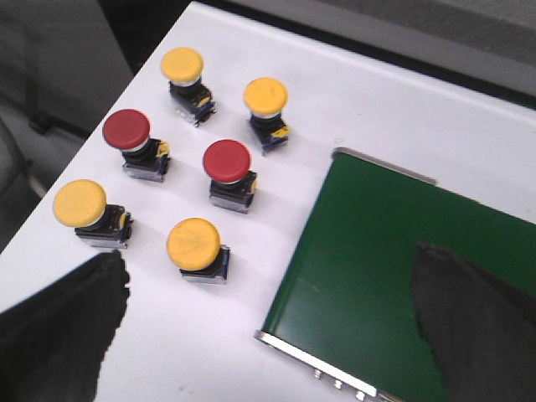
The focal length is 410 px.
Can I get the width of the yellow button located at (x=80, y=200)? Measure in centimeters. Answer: ~3.7 cm
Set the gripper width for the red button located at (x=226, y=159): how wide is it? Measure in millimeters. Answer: ~36 mm
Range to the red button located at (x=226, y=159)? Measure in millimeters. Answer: ~319 mm
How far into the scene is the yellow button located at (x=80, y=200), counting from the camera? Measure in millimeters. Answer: ~304 mm
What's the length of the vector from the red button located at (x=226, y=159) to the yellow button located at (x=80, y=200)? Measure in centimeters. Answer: ~11.1 cm
